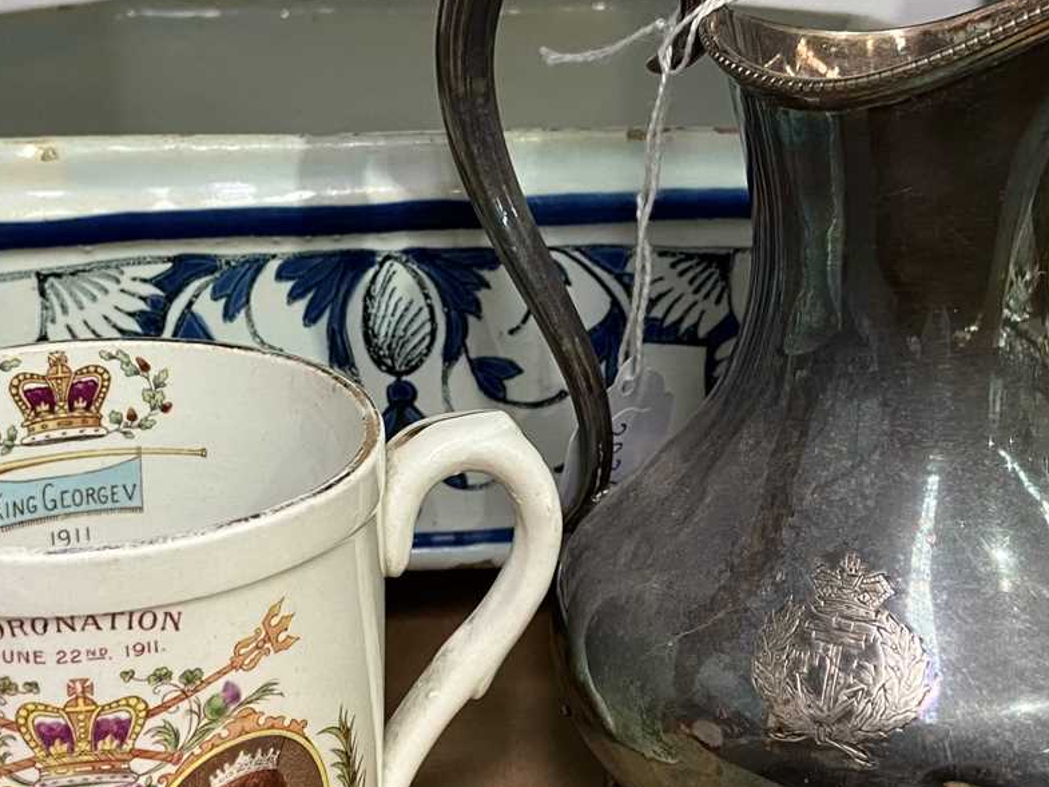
nearer item, the silver plated jug vs the white string tag - The silver plated jug
range to the white ceramic mug at pixel (122, 683) - 0.372 meters
front-most of the spot at pixel (221, 647), the blue and white ceramic footbath - The spot at pixel (221, 647)
nearer the camera, the spot at pixel (289, 35) or the spot at pixel (139, 173) - The spot at pixel (139, 173)
